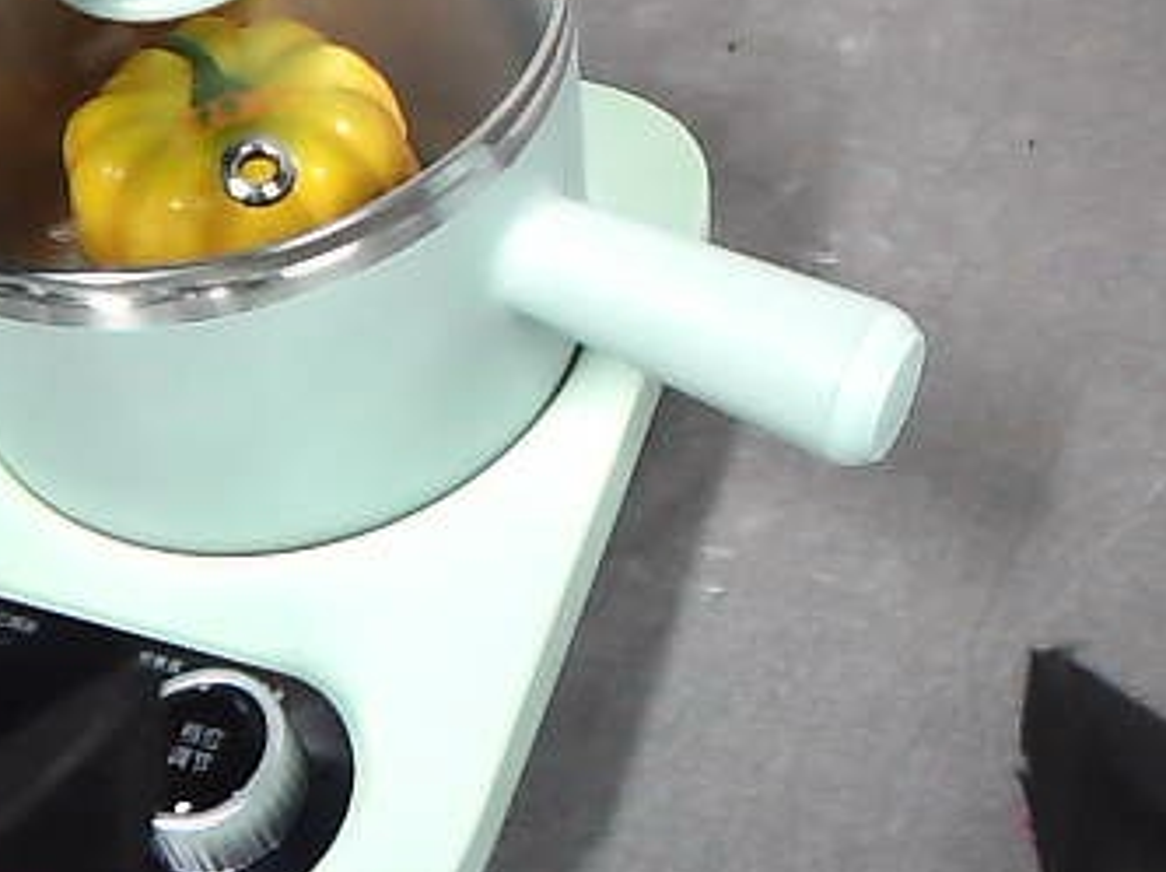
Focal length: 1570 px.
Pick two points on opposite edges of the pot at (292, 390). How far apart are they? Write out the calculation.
Real size ≈ 14.5 cm
Edges: (25, 481), (576, 96)
Size in pixels = sqrt((576 - 25)^2 + (481 - 96)^2) = 672 px
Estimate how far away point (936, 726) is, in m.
0.368
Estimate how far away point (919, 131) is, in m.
0.494
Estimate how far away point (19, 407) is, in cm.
31.7
